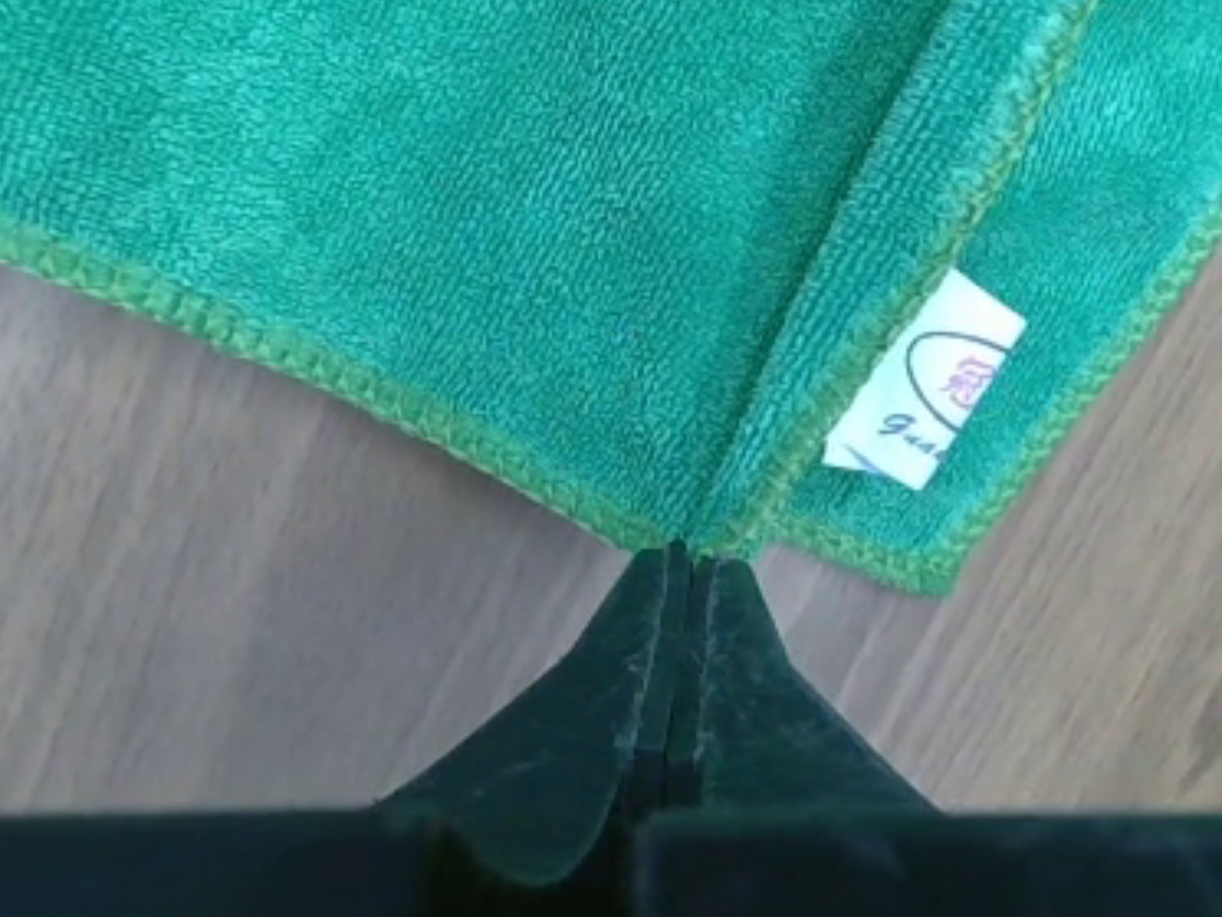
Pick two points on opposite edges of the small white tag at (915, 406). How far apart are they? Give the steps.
Actual size ≈ 2.7 cm
Edges: (868, 472), (990, 301)
Size in the image = sqrt((990 - 868)^2 + (472 - 301)^2) = 210 px
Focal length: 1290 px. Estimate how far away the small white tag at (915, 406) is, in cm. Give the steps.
Distance from the camera = focal length * actual size / size in the image = 1290 * 2.7 / 210 = 16.6 cm
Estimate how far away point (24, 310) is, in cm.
16.3
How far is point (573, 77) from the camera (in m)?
0.158
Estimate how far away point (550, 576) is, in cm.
18.7
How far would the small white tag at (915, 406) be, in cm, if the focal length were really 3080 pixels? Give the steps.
Distance from the camera = focal length * actual size / size in the image = 3080 * 2.7 / 210 = 39.6 cm
